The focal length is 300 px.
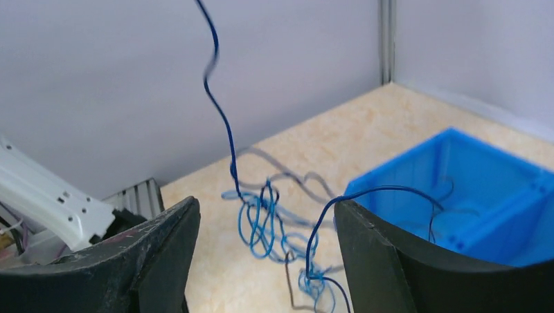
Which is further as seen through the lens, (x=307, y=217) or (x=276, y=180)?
(x=276, y=180)

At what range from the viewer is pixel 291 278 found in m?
0.457

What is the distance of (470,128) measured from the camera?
2.097ft

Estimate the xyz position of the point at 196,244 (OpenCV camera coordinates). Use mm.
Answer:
(-150, 165, 552)

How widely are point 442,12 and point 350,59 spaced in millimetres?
241

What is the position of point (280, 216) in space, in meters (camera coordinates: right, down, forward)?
(0.006, 0.113, 0.562)

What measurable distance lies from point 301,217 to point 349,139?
0.248 meters

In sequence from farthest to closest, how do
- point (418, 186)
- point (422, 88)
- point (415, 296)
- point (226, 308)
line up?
point (422, 88), point (418, 186), point (226, 308), point (415, 296)

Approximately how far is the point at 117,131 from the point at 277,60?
0.409 m

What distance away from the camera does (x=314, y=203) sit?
0.570 meters

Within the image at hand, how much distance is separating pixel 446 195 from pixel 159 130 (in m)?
0.611

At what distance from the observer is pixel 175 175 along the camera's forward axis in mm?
772

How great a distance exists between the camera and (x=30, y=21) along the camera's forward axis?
1.693 feet

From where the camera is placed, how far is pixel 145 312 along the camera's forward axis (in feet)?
0.278

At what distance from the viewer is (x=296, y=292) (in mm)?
438

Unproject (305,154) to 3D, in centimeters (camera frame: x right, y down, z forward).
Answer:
(6.6, -0.4, 69.6)

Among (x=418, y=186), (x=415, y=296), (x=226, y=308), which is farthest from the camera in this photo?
(x=418, y=186)

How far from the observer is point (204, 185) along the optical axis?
2.248ft

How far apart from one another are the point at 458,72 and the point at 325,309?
2.058 ft

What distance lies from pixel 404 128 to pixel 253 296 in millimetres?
496

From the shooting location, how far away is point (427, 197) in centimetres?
51.3

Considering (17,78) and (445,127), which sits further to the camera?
(445,127)

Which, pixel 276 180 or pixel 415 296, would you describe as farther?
pixel 276 180
